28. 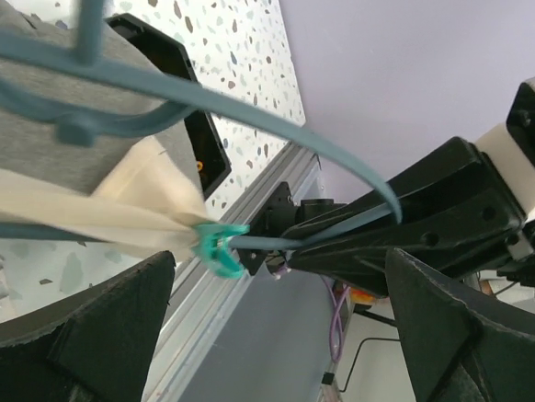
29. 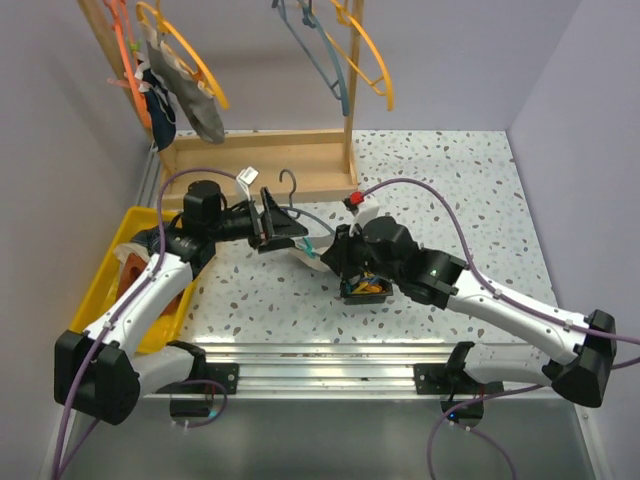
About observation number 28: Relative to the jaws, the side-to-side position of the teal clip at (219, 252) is 1 inch to the left.
